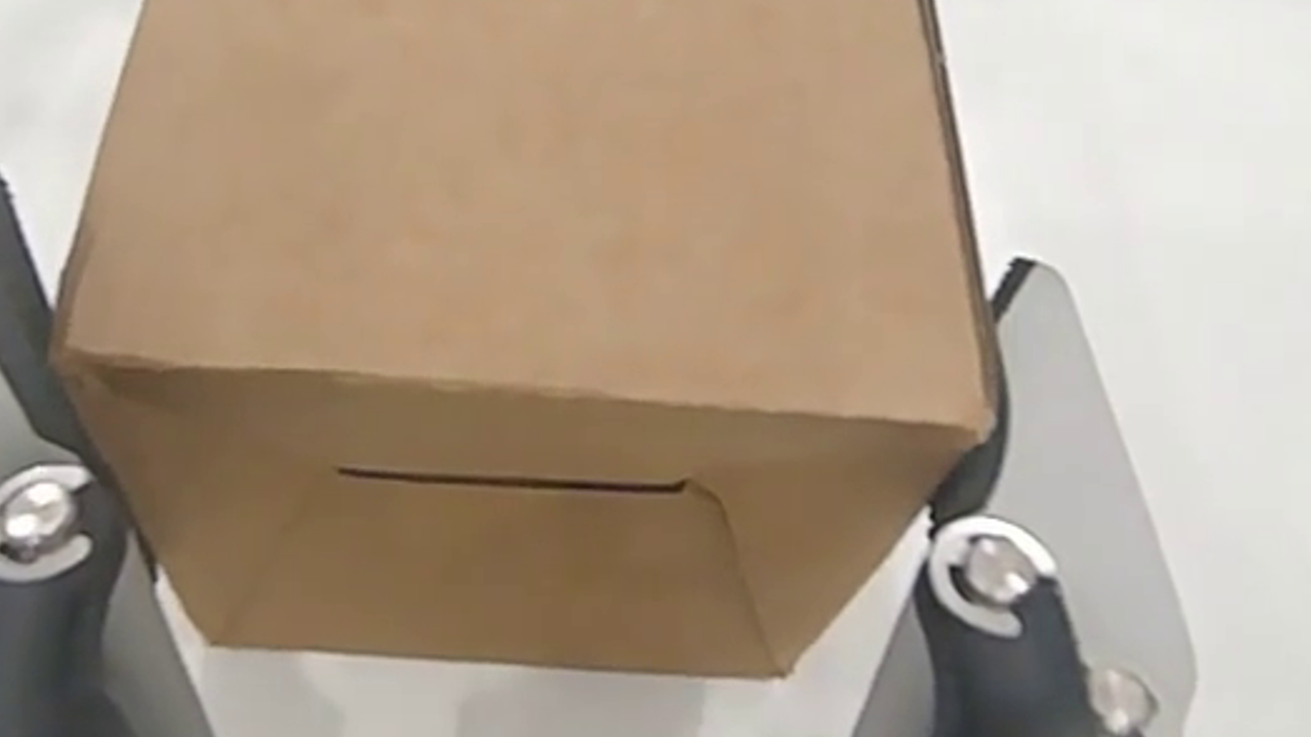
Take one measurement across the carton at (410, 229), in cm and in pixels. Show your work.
True size ~ 7.9 cm
Edges: (84, 209), (979, 264)
Size in pixels = sqrt((979 - 84)**2 + (264 - 209)**2) = 897 px
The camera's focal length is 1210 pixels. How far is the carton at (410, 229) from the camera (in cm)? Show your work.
Depth = focal length * true size / size in pixels = 1210 * 7.9 / 897 = 10.7 cm
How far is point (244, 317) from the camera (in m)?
0.10
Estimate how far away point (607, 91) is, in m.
0.11
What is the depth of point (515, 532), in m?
0.12
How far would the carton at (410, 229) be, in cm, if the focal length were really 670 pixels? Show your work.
Depth = focal length * true size / size in pixels = 670 * 7.9 / 897 = 5.9 cm
